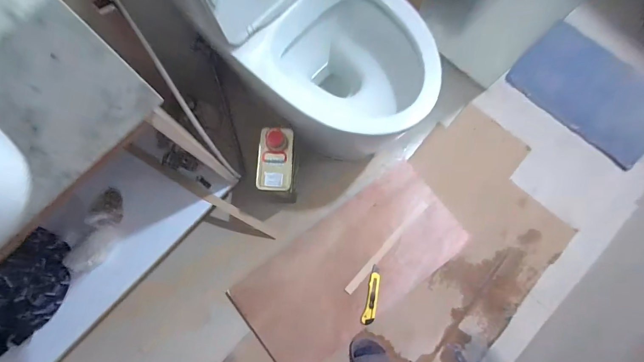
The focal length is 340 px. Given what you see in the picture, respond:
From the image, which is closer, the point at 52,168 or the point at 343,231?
the point at 52,168

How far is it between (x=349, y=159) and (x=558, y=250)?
0.68m

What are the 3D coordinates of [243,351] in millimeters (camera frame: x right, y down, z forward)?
(-227, 491, 968)

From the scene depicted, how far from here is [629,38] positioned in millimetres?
1289

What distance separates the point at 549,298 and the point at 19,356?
1475mm

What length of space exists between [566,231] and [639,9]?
0.92 m

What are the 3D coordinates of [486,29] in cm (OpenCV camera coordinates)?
(68.6, -63.1, 140.5)

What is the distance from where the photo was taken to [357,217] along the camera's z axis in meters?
1.01

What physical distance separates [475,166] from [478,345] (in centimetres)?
53.4

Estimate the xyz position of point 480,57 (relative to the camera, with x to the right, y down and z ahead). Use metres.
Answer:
(0.678, -0.525, 1.436)

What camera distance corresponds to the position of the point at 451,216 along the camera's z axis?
40.52 inches

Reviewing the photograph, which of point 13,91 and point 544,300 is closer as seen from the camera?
point 13,91

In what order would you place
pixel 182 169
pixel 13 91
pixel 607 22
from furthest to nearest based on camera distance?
1. pixel 607 22
2. pixel 182 169
3. pixel 13 91

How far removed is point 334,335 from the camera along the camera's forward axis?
0.96 m

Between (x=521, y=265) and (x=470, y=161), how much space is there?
34.5 centimetres

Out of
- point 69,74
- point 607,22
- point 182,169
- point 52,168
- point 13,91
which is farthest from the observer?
point 607,22

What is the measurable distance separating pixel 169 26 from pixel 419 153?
808 millimetres

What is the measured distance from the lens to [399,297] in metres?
0.98

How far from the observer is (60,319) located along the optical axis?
862 millimetres

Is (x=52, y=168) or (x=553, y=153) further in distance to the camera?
(x=553, y=153)

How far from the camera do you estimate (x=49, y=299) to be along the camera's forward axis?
2.723 ft

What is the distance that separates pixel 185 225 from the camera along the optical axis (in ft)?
3.17

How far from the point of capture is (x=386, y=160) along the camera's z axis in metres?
1.04
